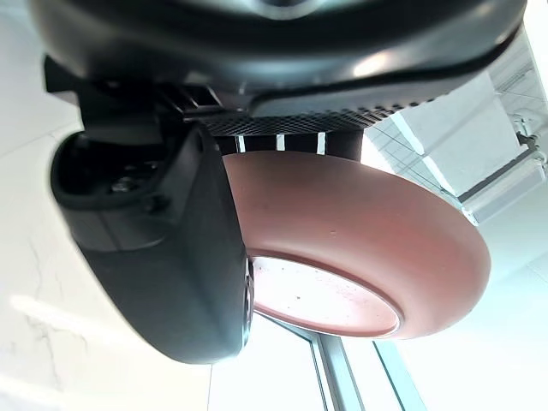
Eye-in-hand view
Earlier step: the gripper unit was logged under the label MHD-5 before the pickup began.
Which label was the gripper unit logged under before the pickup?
The gripper unit was logged under the label MHD-5.
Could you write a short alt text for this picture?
A black robotic gripper holds a round pink dish in a bright white room.
Estimate, in the real 3D scene, the distance from the spot at x=360, y=248 to point x=402, y=194. A rough figure will do.
approx. 1 in
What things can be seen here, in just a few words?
Black gripper, pink dish, marbled white surface, metal frame, pale tiles
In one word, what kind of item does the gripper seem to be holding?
Dish
Which has the larger distance to the camera, point x=103, y=104 or point x=437, y=267?
point x=437, y=267
Guess how far the spot at x=360, y=248 is from the lens. A rough figure will do.
approx. 4 in
